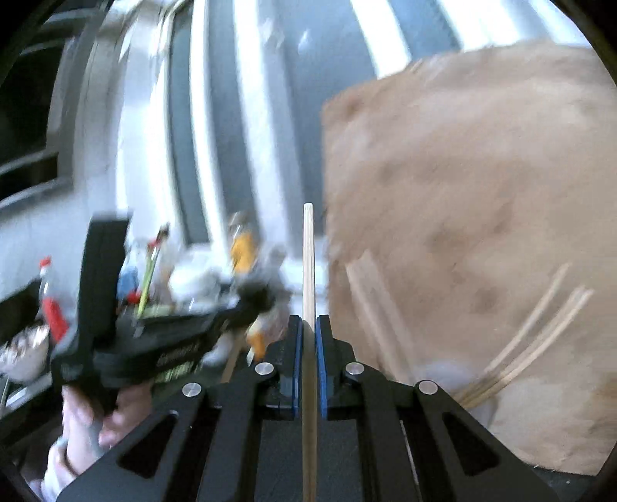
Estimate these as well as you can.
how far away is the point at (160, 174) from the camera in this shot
The depth is 54.8 centimetres.
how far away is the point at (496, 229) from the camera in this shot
The depth is 14.2 centimetres.
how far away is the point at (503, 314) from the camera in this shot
The depth is 14.2 centimetres.
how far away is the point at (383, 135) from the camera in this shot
The depth is 21.4 centimetres.
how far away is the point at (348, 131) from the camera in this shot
The depth is 25.1 centimetres.
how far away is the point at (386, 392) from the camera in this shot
The depth is 6.6 centimetres.
